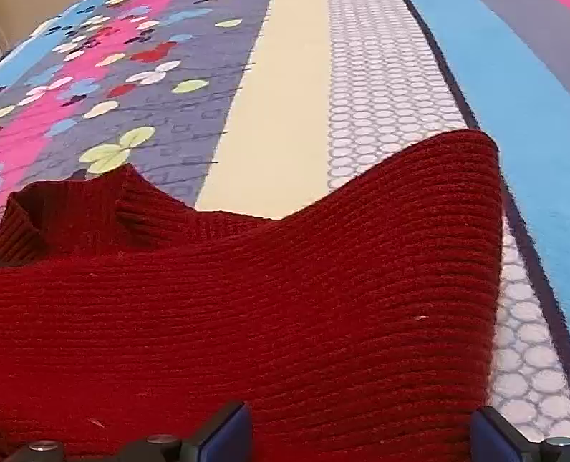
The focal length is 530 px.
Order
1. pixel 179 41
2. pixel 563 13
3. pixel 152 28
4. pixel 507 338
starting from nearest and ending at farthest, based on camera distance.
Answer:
pixel 507 338
pixel 563 13
pixel 179 41
pixel 152 28

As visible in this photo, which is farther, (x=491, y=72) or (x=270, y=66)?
(x=270, y=66)

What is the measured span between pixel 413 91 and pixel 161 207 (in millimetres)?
255

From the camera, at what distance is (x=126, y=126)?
516mm

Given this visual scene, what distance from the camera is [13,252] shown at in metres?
0.33

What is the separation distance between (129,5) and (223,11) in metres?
0.36

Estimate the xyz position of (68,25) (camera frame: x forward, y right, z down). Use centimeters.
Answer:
(104.4, -48.0, -45.2)

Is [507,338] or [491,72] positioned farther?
[491,72]

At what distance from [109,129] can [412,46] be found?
1.087ft

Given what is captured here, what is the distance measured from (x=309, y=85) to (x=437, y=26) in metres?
0.22

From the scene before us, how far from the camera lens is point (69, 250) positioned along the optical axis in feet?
1.08

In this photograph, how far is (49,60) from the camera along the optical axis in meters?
0.84

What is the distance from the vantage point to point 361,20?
0.65 m

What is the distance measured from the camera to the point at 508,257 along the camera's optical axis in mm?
274

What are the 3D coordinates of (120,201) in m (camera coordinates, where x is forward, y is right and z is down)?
(0.332, -0.105, -0.020)

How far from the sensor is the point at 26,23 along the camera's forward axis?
5.931 ft

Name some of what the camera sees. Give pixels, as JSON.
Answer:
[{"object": "dark red knit sweater", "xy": [238, 325]}]

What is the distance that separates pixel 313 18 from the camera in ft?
2.29
